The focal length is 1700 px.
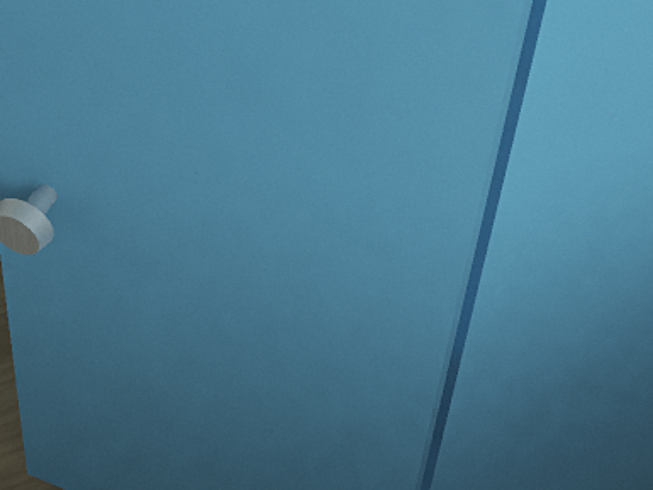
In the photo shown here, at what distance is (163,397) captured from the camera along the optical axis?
2.828ft

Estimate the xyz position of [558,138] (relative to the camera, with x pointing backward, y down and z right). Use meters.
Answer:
(-0.652, -0.041, 0.090)

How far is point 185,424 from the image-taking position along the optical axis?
0.87 metres

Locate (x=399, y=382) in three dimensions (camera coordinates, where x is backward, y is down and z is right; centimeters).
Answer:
(-76.6, 6.2, 3.3)

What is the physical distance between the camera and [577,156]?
0.67 metres

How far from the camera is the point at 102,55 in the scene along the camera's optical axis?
68.6cm

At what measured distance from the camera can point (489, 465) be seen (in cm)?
85.4

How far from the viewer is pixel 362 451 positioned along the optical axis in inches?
32.36

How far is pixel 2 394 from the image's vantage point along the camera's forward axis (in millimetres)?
1023

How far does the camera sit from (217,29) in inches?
25.46

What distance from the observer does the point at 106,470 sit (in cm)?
94.5
